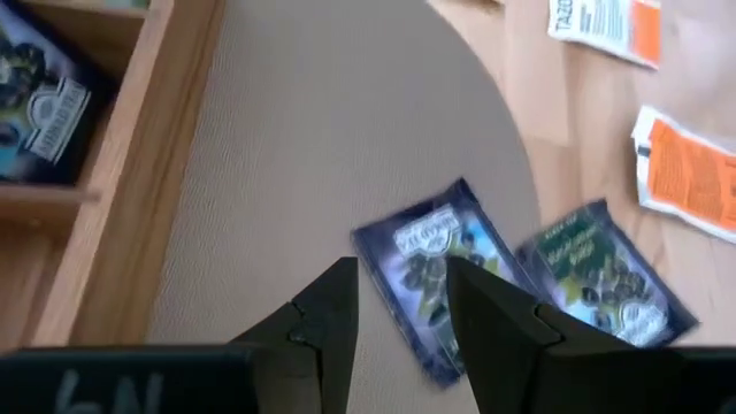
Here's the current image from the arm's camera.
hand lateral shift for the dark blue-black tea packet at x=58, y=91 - 0.13 m to the left
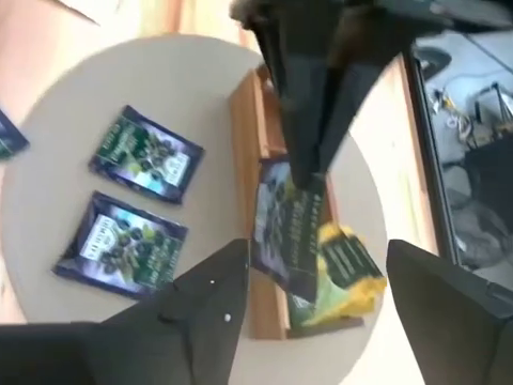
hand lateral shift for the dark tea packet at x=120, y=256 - 0.14 m to the left
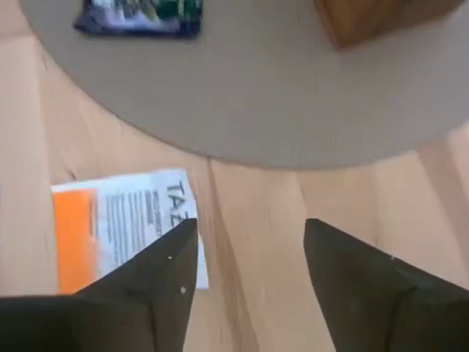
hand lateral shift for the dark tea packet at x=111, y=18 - 0.08 m to the left
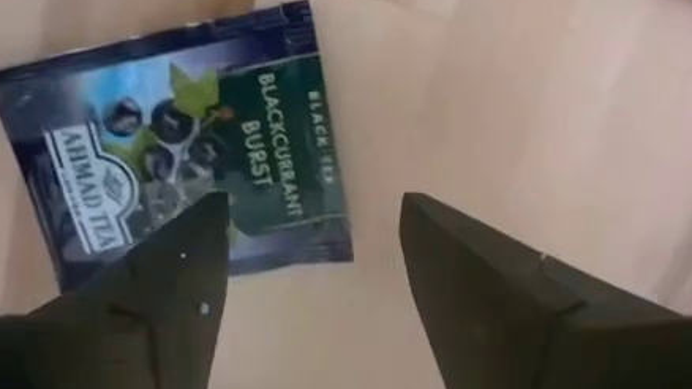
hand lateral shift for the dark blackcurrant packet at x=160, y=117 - 0.04 m to the left
